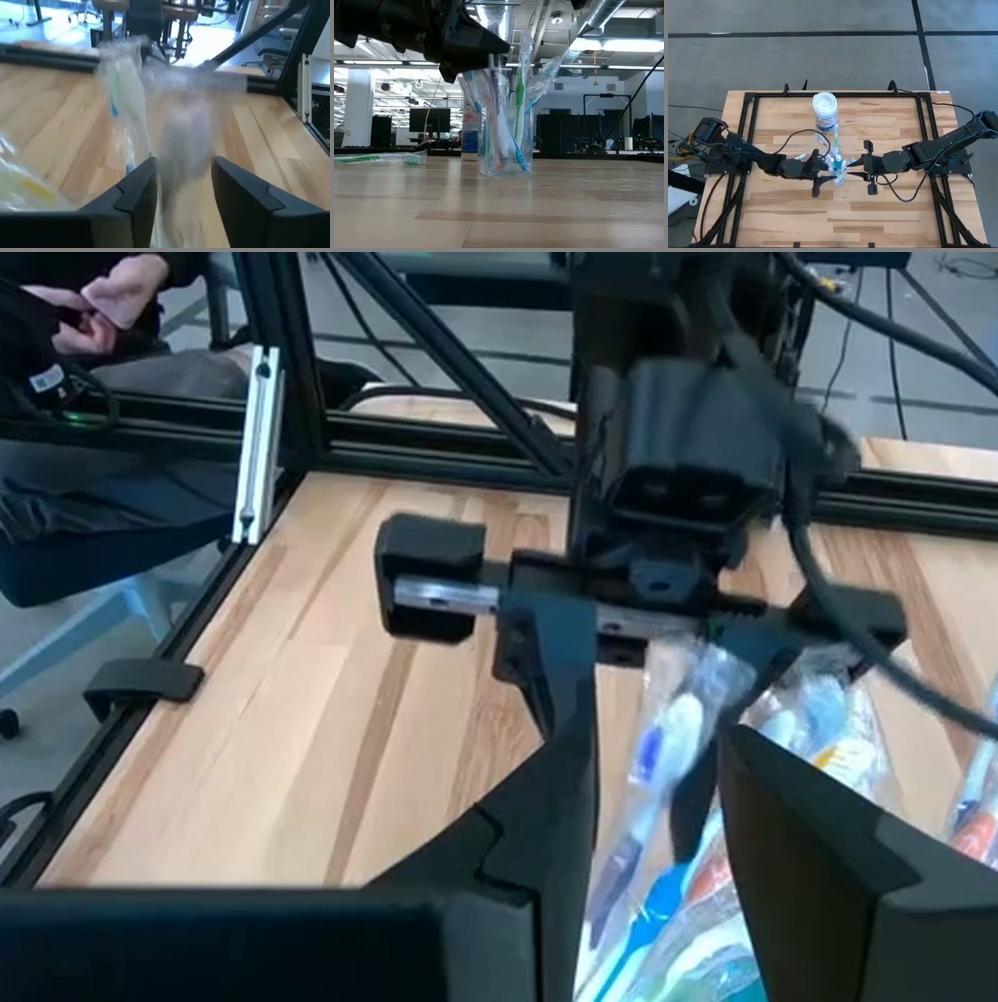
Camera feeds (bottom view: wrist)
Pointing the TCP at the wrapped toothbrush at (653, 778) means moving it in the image down.
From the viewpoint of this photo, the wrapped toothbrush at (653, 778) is 20.2 cm away.
